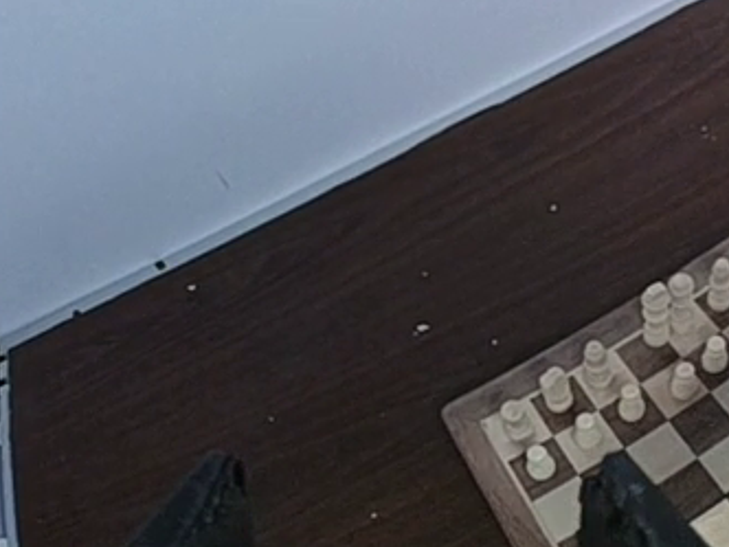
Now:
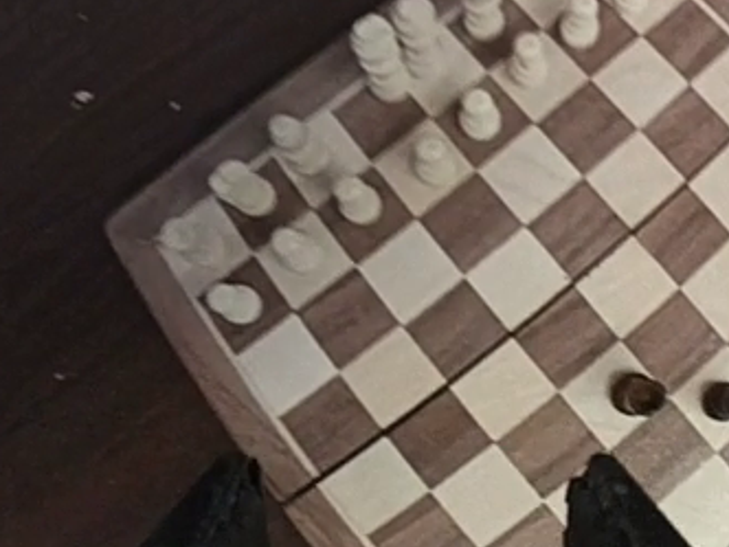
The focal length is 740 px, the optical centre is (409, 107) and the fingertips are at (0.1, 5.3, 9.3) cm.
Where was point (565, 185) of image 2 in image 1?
out of view
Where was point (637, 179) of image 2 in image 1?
out of view
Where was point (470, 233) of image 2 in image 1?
[703, 431]
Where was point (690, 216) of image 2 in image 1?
out of view
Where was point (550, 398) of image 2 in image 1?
out of view
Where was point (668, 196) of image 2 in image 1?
out of view
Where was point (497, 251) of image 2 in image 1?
[720, 443]
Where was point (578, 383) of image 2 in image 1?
out of view
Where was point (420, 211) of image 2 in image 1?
[671, 416]
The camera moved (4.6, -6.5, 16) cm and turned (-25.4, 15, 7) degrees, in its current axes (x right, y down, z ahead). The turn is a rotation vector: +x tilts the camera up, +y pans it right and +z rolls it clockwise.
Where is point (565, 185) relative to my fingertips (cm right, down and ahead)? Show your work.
Same point in image 1: out of view, so can't triangulate
Estimated depth: about 28.7 cm
Right of the camera: about 6.2 cm
Down from the camera: about 3.1 cm
Offset = (right, down, depth) - fingertips = (6.2, 3.1, 28.7) - (0.1, 5.3, 9.3) = (6.1, -2.2, 19.4) cm
Is that point where the fingertips would close? no
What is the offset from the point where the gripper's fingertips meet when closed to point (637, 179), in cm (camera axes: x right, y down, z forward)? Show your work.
Same point in image 1: out of view, so can't triangulate
Estimated depth: about 28.4 cm
Right of the camera: about 9.1 cm
Down from the camera: about 2.9 cm
Offset = (right, down, depth) - fingertips = (9.1, 2.9, 28.4) - (0.1, 5.3, 9.3) = (9.0, -2.4, 19.1) cm
Is that point where the fingertips would close? no
